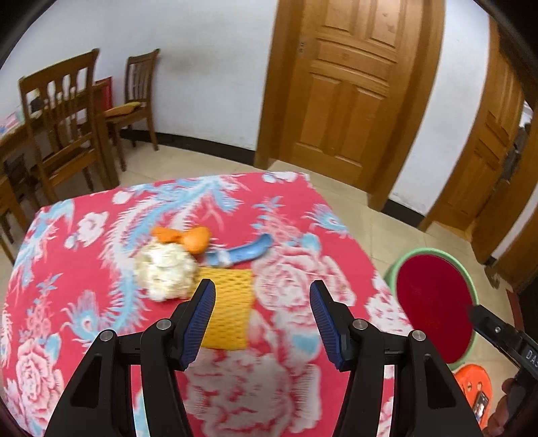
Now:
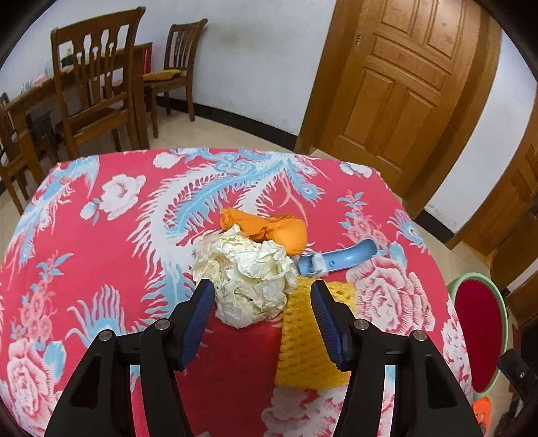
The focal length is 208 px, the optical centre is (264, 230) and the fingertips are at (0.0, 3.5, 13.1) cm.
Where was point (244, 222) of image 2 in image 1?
[162, 234]
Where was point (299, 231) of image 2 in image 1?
[199, 235]
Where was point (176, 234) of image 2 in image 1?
[129, 250]
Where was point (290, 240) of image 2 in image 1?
[192, 242]
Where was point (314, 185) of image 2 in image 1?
[234, 198]
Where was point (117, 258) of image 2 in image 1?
[91, 271]
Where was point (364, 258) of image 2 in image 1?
[266, 249]
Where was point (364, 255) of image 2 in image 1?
[264, 247]
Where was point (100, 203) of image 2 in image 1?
[78, 236]
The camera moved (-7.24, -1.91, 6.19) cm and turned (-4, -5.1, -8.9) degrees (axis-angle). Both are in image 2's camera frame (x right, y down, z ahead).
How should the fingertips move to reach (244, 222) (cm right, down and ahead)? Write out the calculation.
Same point in image 1: (162, 234)
Lens distortion: too large to triangulate
Depth: about 14.6 cm
Right of the camera = (x - centre x) * depth / focal length = (244 - 264) * 14.6 / 208 = -1.4 cm
Down from the camera = (y - centre y) * depth / focal length = (222 - 230) * 14.6 / 208 = -0.6 cm
From the fingertips = (right, down, depth) - fingertips = (-1.4, -0.6, 14.6) - (0.0, 3.5, 13.1) = (-1.4, -4.1, 1.5) cm
Would the fingertips close on that exact spot? no
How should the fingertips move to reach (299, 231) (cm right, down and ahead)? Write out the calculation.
Same point in image 1: (199, 235)
Lens distortion: small
Without the rotation = (199, 235) rotated by (4, 5.1, 8.9) degrees = (220, 212)
Parallax in x = 220 - 299 = -79 px
Pixels from centre = 220 - 264 = -44 px
Depth = (focal length * move right - pixels from centre * move ahead) / parallax = (208 * (-7.24) - (-44) * 6.19) / (-79) = (-1505.92 - (-272.36)) / (-79) = -1233.56 / (-79) = 15.6 cm
Right of the camera = (x - centre x) * depth / focal length = (299 - 264) * 15.6 / 208 = 2.6 cm
Down from the camera = (y - centre y) * depth / focal length = (231 - 230) * 15.6 / 208 = 0.1 cm
From the fingertips = (right, down, depth) - fingertips = (2.6, 0.1, 15.6) - (0.0, 3.5, 13.1) = (2.6, -3.4, 2.5) cm
Would the fingertips close on that exact spot? no
